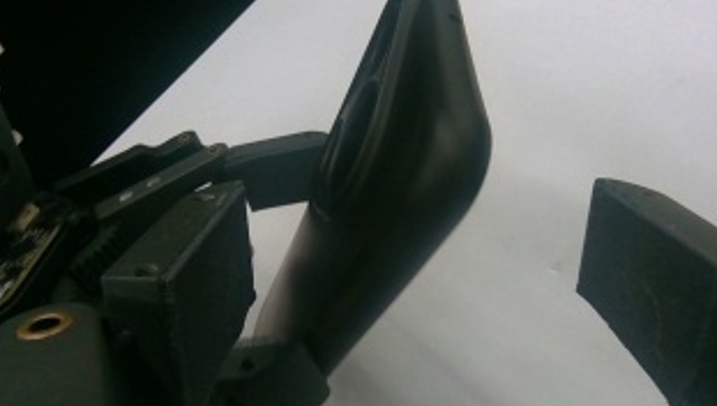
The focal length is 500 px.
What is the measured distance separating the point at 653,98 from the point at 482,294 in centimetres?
13.6

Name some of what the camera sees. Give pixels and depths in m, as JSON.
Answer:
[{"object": "case", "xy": [402, 178], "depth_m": 0.101}]

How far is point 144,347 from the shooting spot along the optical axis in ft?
0.242

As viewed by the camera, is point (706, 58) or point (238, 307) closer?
point (238, 307)

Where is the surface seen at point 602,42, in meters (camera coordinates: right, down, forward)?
(0.142, -0.093, 0.288)

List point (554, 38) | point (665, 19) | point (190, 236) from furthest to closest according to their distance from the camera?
point (554, 38), point (665, 19), point (190, 236)

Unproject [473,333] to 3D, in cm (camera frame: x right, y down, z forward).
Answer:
(5.3, 6.0, 22.7)

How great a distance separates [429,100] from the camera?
9.8cm

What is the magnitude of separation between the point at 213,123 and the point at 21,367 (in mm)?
374

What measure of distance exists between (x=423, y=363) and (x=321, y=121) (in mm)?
193

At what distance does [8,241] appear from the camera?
160 millimetres

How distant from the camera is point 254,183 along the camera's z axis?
17.7 centimetres

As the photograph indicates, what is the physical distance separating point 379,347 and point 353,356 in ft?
0.047

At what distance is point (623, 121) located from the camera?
0.253m

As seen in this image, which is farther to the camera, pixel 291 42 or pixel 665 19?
pixel 291 42

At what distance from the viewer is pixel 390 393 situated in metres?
0.229

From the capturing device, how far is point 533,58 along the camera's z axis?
0.304 m

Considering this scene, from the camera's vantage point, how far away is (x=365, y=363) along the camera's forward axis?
0.244 meters
